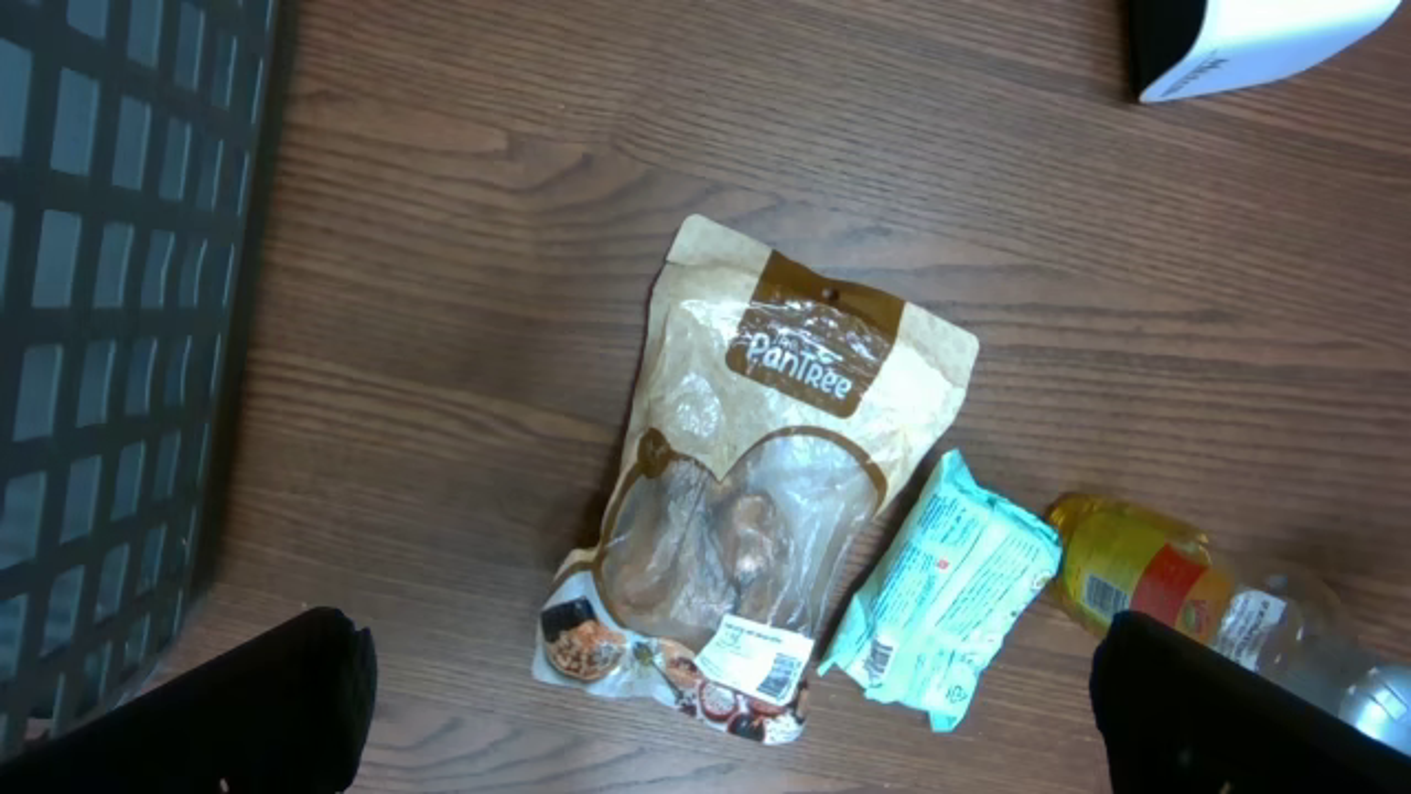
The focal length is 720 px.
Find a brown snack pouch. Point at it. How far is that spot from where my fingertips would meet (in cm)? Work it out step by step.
Where the fingertips would meet: pixel (703, 652), depth ≈ 9.5 cm
Brown snack pouch: pixel (805, 373), depth ≈ 33.2 cm
Forward = object depth − fingertip depth = 33.2 − 9.5 = 23.7 cm
Right of the fingertips ≈ 4.5 cm
Down from the fingertips ≈ -4.5 cm
Straight-line distance = √(forward² + right² + down²) = √(23.7² + 4.5² + (-4.5)²) = 24.5 cm
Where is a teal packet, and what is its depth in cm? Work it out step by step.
Position in the image: (966, 565)
Edge pixels: (881, 701), (1007, 501)
Size in pixels = √((1007 − 881)² + (701 − 501)²) = 236 px
Physical size ≈ 11.5 cm
Depth = focal length × physical size ÷ size in pixels = 720 × 11.5 ÷ 236 = 35.1 cm
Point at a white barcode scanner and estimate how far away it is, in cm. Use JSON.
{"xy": [1213, 45], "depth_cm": 29.3}
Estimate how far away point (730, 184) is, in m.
0.339
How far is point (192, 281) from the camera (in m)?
0.256
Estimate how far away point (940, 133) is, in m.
0.344
